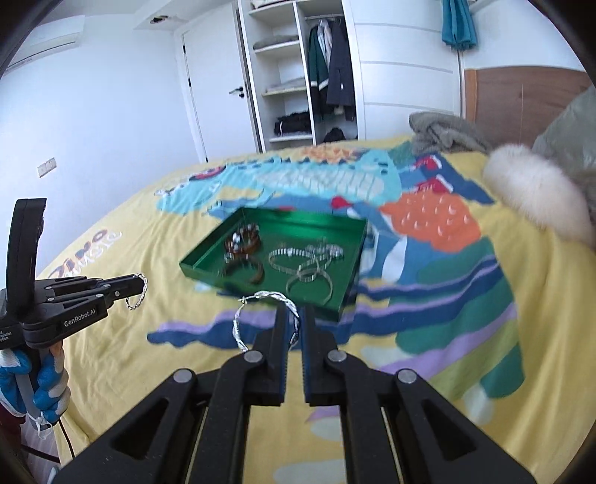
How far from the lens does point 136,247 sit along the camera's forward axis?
0.525 meters

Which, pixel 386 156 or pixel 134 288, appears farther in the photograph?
pixel 386 156

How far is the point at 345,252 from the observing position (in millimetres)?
402

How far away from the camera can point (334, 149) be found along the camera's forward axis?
98.7 cm

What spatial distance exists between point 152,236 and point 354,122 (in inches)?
63.90

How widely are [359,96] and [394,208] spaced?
1.161 metres

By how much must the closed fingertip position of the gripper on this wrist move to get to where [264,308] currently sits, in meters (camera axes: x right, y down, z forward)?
(-0.045, 0.048, 0.197)

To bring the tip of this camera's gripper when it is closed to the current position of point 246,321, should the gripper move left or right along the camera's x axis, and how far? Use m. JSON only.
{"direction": "left", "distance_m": 0.070}

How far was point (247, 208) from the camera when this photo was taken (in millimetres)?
528

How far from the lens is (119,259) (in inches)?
19.47

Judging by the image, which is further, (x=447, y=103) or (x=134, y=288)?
(x=447, y=103)

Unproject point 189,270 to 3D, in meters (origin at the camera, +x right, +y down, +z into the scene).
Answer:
(-0.189, 0.035, 0.378)

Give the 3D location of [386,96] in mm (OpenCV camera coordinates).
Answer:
(580, -982, 1126)

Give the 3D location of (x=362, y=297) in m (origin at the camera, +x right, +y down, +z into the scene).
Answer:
(0.091, 0.063, 0.294)

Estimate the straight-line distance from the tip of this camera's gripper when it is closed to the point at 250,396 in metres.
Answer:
0.067

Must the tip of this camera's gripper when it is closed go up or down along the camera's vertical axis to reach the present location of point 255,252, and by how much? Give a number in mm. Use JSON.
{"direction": "up", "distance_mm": 33}

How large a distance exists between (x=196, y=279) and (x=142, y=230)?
386 mm

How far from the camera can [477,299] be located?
0.719 ft

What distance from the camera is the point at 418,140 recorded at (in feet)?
2.143

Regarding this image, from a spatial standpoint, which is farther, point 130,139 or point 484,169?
point 130,139

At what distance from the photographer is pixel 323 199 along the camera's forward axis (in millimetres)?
553

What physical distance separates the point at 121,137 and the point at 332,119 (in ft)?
6.002

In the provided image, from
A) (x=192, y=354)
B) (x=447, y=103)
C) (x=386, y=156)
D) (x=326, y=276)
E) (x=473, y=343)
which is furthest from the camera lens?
(x=447, y=103)

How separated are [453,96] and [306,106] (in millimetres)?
1223

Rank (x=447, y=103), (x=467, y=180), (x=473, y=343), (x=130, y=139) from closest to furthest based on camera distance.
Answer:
(x=473, y=343)
(x=467, y=180)
(x=447, y=103)
(x=130, y=139)

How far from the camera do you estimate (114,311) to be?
343 millimetres

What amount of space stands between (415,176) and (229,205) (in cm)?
54.8
